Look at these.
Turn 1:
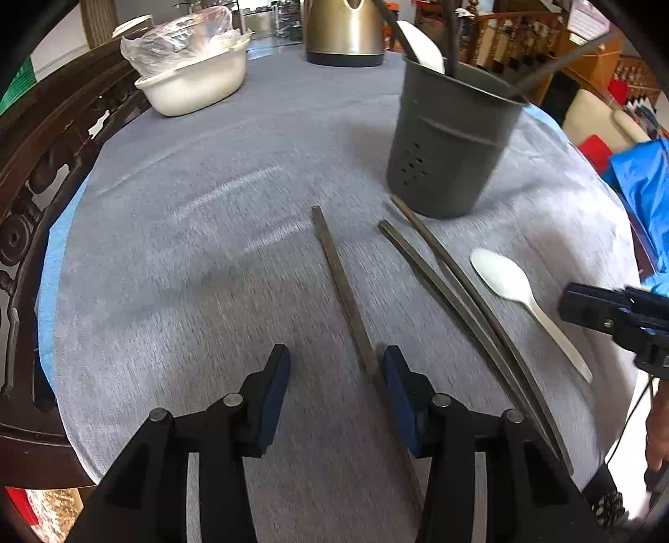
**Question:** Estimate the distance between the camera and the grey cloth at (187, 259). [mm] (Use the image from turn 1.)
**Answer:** 147 mm

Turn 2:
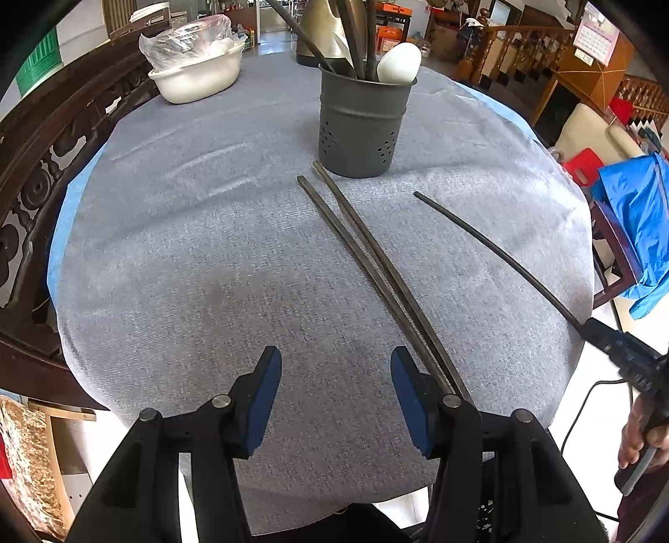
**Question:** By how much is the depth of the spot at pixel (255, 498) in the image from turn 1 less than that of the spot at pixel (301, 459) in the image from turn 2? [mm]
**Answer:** 35 mm

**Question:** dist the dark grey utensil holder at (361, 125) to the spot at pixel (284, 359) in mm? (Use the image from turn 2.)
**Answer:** 177 mm

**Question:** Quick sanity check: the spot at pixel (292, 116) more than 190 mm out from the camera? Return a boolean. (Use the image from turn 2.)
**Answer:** true

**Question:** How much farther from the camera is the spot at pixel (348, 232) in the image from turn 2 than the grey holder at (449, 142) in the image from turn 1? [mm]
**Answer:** 81 mm

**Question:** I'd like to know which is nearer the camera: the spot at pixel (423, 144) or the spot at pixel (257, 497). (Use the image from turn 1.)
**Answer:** the spot at pixel (257, 497)

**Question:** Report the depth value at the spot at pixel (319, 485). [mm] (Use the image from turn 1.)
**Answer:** 95 mm

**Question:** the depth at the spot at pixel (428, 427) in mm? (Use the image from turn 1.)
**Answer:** 69 mm

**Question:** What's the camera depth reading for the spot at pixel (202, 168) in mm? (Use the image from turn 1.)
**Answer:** 189 mm

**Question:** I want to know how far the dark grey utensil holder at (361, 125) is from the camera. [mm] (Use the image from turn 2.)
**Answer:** 169 mm

